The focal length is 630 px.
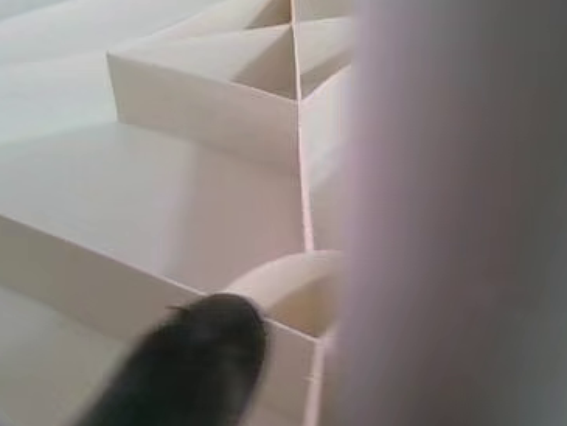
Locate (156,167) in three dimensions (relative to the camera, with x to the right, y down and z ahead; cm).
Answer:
(-5.1, -1.8, 26.7)

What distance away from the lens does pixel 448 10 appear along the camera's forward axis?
0.046 m

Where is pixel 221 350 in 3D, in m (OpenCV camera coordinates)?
(-0.008, 0.017, 0.080)

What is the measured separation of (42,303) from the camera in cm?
19.3

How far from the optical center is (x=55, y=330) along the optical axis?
0.603 feet

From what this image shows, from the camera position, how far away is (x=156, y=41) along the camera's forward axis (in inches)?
11.72

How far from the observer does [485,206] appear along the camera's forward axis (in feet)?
0.160

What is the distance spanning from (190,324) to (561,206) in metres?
0.051

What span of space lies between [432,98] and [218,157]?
22.2 centimetres

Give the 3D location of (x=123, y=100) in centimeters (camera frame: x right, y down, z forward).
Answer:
(-7.1, -5.0, 29.5)

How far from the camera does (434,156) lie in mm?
51

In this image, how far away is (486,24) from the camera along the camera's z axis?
4.4 cm

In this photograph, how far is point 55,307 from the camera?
0.621ft

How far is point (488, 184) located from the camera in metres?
0.048
